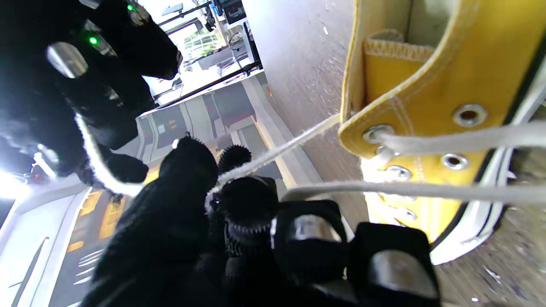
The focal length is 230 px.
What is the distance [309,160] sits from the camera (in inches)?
24.80

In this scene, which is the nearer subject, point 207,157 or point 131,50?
point 207,157

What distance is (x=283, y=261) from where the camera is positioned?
0.07 meters

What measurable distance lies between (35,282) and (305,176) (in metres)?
0.79

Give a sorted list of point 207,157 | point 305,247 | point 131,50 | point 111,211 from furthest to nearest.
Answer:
point 111,211
point 131,50
point 207,157
point 305,247

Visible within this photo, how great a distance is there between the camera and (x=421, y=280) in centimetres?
5.7

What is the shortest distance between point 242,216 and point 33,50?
0.372 ft

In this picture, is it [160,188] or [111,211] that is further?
[111,211]

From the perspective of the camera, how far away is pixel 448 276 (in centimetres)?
19.0

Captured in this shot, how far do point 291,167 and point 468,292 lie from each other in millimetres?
475

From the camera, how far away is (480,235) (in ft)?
0.43

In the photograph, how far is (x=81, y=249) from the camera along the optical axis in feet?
2.13

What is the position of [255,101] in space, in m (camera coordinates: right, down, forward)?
(-0.033, -0.239, 0.868)

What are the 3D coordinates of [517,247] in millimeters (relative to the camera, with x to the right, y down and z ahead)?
(133, 43, 120)

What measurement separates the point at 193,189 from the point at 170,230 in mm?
16

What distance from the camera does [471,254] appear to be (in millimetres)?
156

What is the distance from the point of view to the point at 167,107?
3.285 ft

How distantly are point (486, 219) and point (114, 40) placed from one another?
218mm

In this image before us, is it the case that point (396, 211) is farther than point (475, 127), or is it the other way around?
point (396, 211)

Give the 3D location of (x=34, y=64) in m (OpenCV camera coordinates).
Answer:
(-0.098, -0.043, 0.097)

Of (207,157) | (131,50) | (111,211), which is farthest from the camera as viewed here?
(111,211)

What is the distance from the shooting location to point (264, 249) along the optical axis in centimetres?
7.8

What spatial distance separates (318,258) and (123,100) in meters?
0.12
